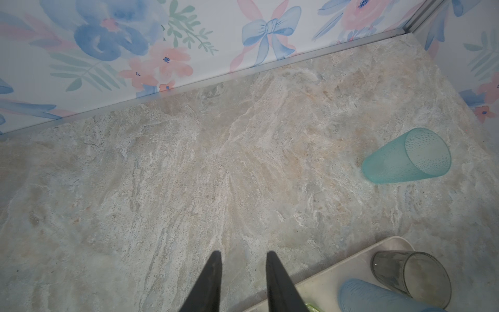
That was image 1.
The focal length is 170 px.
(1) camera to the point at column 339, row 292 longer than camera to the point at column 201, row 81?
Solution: No
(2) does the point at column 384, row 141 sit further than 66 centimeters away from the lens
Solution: No
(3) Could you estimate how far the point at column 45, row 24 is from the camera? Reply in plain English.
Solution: About 25.5 centimeters.
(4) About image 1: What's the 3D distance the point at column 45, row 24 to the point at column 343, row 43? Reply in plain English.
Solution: Roughly 64.7 centimeters in a straight line.
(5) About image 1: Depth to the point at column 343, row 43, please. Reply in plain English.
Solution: Estimated at 51.2 centimeters.
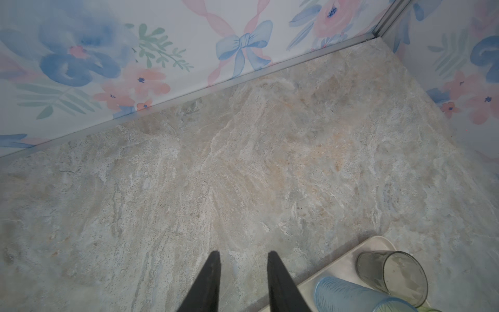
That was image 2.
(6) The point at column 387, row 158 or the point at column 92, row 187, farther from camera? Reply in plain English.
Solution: The more distant is the point at column 387, row 158.
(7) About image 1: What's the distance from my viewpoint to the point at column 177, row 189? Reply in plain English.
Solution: Roughly 35.0 centimeters from the viewpoint.
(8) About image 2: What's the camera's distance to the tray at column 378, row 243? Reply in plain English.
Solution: The camera is 36.5 centimeters from the tray at column 378, row 243.
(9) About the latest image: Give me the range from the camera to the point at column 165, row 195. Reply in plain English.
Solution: I'd estimate 35.6 centimeters.
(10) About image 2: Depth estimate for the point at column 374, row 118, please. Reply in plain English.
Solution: Roughly 47.0 centimeters from the viewpoint.
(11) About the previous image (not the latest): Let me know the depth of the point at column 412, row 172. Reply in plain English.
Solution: Roughly 29.1 centimeters.
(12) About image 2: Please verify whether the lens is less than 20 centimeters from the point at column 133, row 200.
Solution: No
